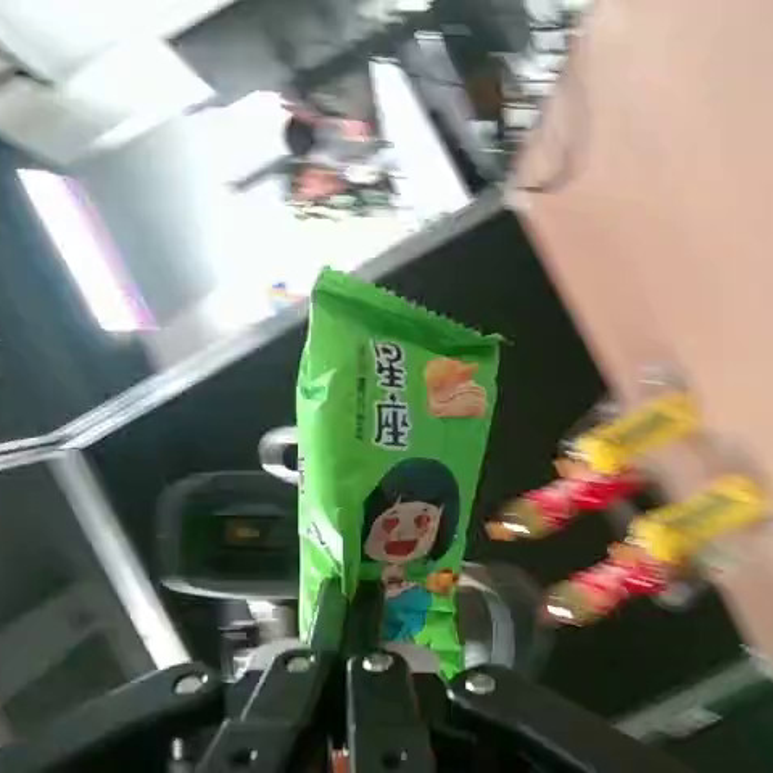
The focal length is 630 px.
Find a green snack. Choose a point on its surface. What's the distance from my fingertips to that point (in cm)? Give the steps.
Where the fingertips would meet: at (356, 607), depth ≈ 15.6 cm
Green snack: at (396, 379), depth ≈ 14.4 cm
Ahead = object depth − fingertip depth = 14.4 − 15.6 = -1.2 cm
Right of the fingertips ≈ 1.0 cm
Down from the fingertips ≈ -5.7 cm
Distance = √(ahead² + right² + down²) = √((-1.2)² + 1.0² + (-5.7)²) = 5.9 cm
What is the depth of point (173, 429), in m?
1.388
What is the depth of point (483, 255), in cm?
131.5
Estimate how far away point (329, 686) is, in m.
0.112
